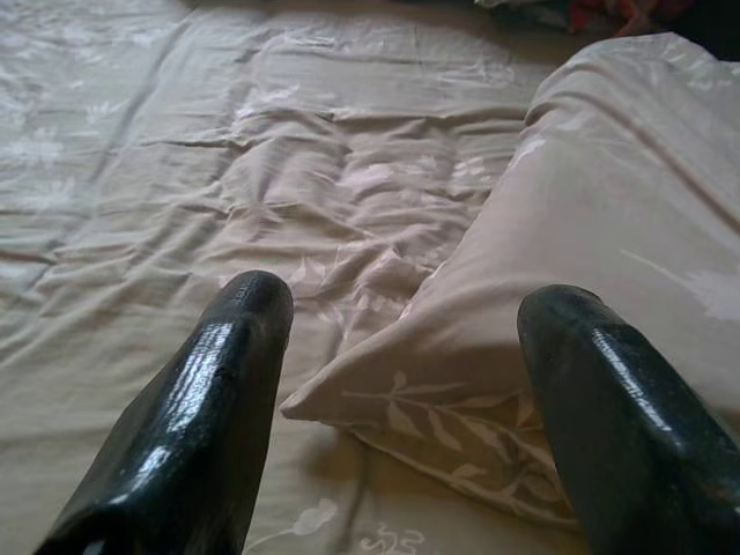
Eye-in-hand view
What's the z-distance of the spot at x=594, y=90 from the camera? 538 millimeters.
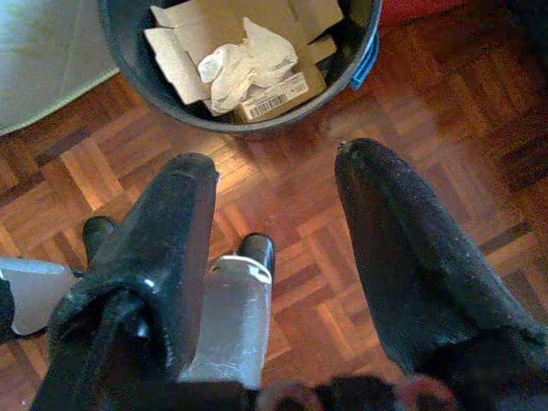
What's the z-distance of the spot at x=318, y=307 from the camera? 653 millimeters.
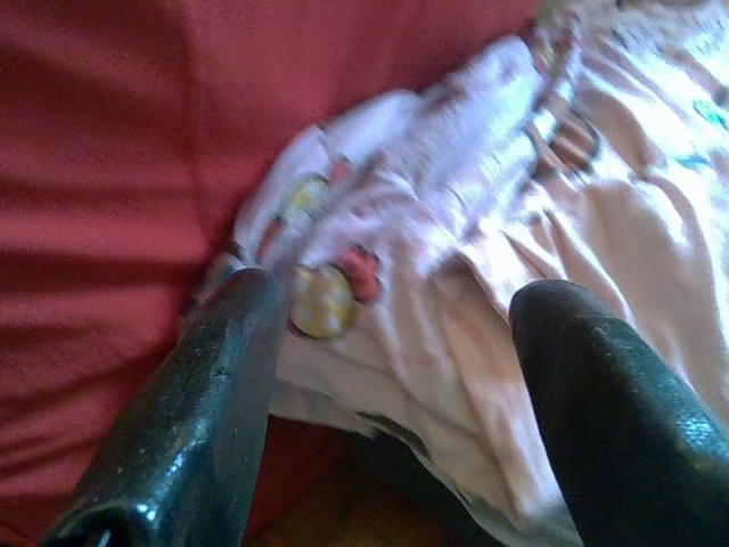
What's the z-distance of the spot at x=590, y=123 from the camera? 550 millimeters.
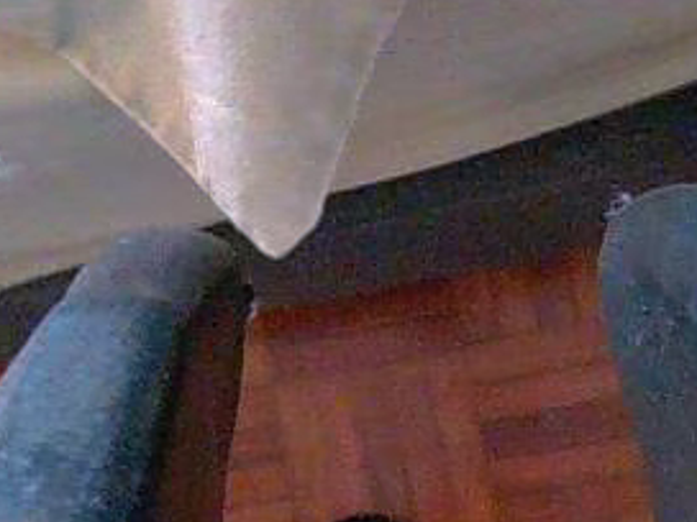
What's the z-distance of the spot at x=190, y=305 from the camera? 77 millimeters.
